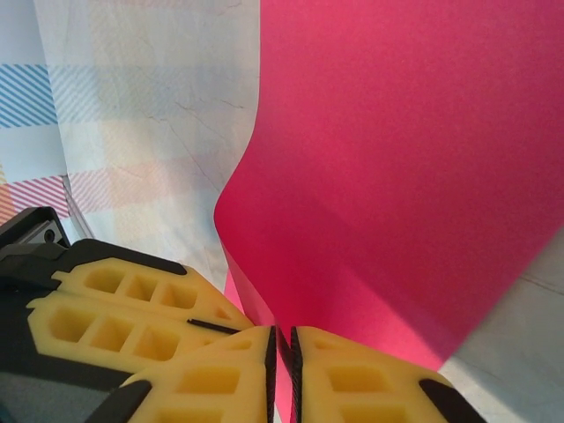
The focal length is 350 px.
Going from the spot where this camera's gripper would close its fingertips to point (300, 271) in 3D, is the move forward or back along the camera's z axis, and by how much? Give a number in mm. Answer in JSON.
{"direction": "forward", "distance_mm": 37}

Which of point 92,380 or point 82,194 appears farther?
point 82,194

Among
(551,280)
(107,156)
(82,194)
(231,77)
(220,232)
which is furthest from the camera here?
(82,194)

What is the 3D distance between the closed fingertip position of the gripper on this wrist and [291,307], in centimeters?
4.8

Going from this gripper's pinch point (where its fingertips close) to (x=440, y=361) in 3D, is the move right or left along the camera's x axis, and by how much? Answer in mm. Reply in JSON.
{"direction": "right", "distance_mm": 42}

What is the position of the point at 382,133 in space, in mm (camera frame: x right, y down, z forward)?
(27, -20, 88)

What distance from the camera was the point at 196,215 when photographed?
191 millimetres

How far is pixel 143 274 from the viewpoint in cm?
11.6

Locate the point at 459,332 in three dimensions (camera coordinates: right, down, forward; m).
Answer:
(0.045, 0.030, 0.085)

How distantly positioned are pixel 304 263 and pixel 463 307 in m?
0.056

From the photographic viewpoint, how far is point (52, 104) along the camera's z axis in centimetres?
51.0

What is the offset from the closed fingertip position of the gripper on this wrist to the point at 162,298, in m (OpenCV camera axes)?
(-0.038, -0.008, 0.017)

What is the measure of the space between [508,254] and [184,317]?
0.284ft

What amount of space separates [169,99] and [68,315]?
12.3cm

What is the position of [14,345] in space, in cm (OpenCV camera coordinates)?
(-6.4, 3.3, 8.4)

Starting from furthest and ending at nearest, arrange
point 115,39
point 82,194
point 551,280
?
point 82,194, point 115,39, point 551,280

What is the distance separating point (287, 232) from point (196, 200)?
0.248 ft

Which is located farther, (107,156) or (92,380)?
(107,156)

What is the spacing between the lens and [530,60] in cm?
6.2

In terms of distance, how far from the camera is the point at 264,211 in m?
0.138

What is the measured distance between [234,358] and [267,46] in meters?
0.095

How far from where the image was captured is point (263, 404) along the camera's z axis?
0.199 ft

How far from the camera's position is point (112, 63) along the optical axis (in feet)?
0.784

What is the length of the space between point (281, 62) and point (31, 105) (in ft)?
1.765

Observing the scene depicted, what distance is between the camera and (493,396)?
0.270ft

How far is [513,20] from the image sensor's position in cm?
6.2

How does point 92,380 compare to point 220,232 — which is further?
point 220,232
